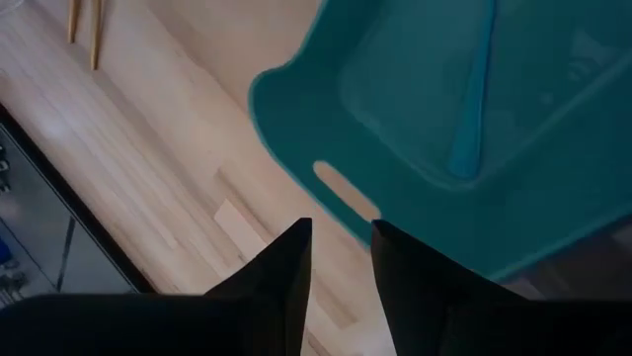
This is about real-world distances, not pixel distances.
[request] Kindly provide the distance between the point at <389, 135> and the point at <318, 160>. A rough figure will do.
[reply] Close to 6 cm.
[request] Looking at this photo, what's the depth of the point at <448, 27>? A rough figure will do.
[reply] Estimated at 18 cm.
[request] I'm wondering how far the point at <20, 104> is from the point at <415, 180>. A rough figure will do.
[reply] Just about 62 cm.
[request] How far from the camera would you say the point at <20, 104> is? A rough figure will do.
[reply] 50 cm.
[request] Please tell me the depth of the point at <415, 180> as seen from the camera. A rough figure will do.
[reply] Looks like 21 cm.
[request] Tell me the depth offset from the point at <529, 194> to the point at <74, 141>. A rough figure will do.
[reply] About 30 cm further away.
